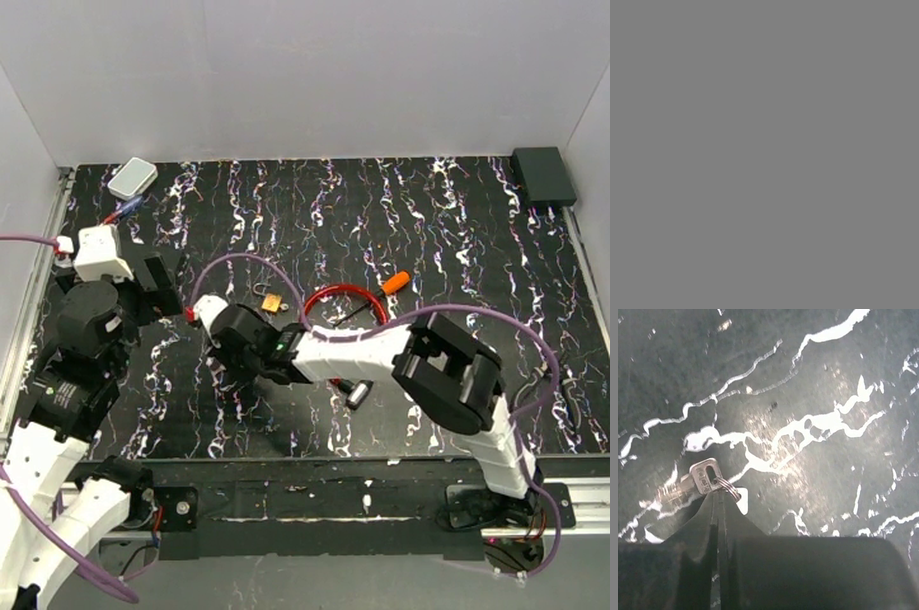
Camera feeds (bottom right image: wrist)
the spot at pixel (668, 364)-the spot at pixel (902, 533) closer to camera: The spot at pixel (668, 364)
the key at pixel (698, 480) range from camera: 15.1 cm
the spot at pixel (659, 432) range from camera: 14.5 cm
